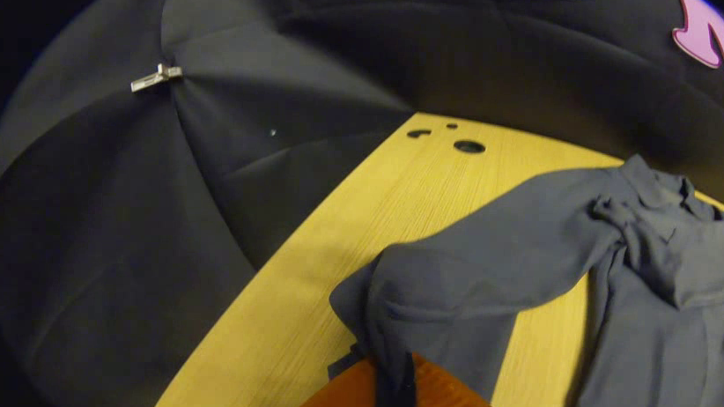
Operator: How far is the surface at x=436, y=57 to the surface at x=359, y=170? Round it.
Robot: 28 cm.
Operator: Please compute the straight-line distance between the surface at x=431, y=195 and the surface at x=424, y=69. Round it.
Robot: 31 cm.
Operator: For this image, determine the depth of the surface at x=424, y=69. Round it.
Robot: 47 cm.
Operator: The surface at x=457, y=210 or the surface at x=201, y=213: which one is nearer the camera?
Robot: The surface at x=457, y=210.
